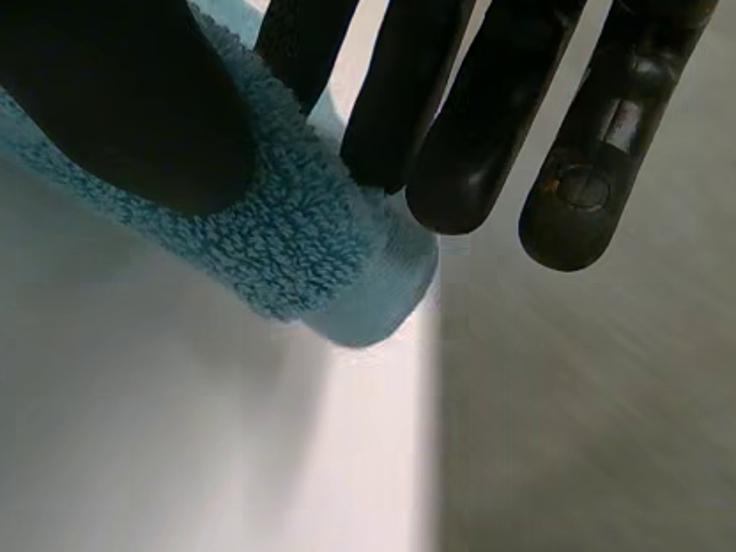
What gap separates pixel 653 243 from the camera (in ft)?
2.333

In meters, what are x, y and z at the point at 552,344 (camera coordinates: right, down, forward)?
(0.210, 0.077, 0.800)

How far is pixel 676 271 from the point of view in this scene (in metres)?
0.716

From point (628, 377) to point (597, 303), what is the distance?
3.85 inches

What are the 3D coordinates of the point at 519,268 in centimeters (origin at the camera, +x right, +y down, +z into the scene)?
(16.4, -0.9, 76.2)

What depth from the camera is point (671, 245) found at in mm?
707

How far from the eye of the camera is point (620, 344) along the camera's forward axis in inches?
30.42

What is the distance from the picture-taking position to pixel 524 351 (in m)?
0.817

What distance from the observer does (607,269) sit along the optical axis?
741 mm

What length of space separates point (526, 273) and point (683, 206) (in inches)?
6.72

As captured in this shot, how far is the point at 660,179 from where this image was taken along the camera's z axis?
68.4 cm

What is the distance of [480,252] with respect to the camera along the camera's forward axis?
2.495 ft

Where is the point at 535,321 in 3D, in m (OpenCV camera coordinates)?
(0.188, 0.050, 0.793)

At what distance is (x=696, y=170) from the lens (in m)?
0.670
